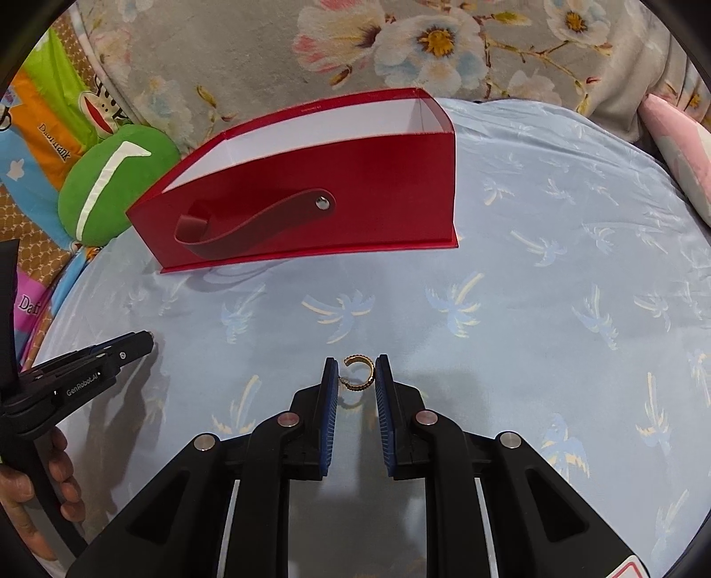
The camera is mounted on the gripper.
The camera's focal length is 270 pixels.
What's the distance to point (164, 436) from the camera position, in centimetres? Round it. 14cm
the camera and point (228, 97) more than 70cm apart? no
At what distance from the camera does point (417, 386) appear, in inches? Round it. 6in
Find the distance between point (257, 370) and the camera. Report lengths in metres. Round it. 0.17m
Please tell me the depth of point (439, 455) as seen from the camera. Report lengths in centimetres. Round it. 6cm
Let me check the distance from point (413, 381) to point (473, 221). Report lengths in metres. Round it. 0.16m
